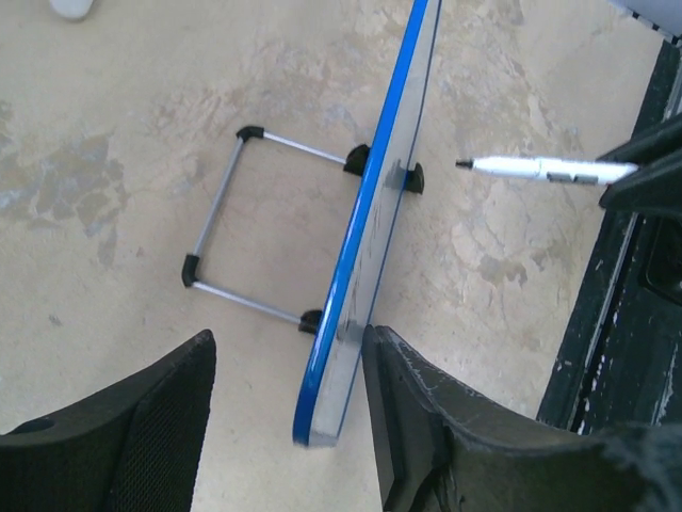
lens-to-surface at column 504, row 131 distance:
47.2 centimeters
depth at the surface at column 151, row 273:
35.2 centimeters
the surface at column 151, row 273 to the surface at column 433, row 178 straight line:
26.4 centimeters
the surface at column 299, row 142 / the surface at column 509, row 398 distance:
28.6 centimeters
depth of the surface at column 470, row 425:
7.5 centimeters
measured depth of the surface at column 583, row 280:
43.8 centimeters
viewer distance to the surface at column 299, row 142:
41.5 centimeters
